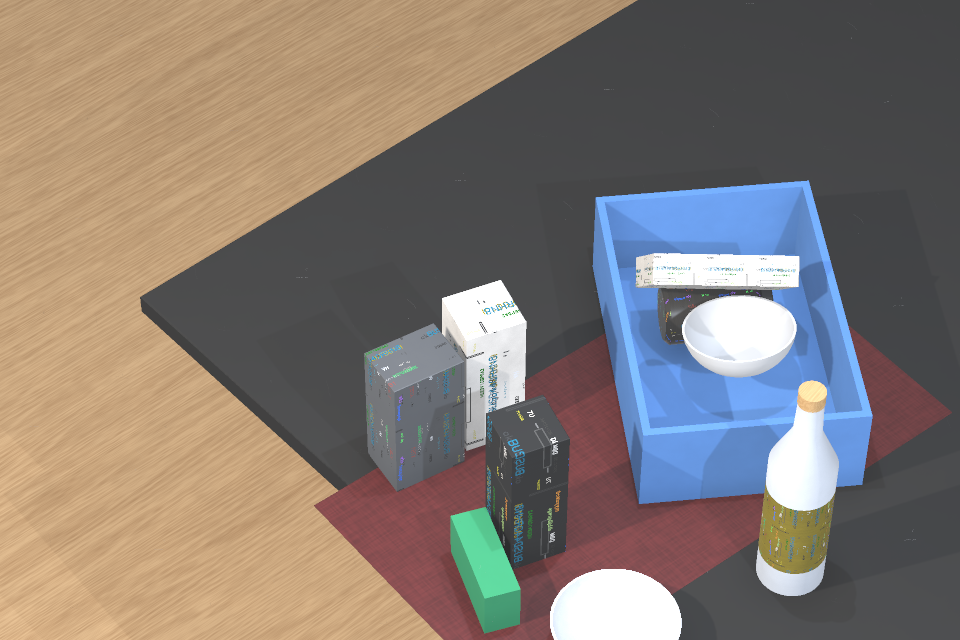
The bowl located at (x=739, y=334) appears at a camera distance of 3.47 m.
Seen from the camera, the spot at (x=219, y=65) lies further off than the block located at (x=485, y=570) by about 1.63 m.
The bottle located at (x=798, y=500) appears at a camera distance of 3.15 m.
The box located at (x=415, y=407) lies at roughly 3.28 m from the camera.
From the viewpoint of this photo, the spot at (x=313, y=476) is 4.25 m away.
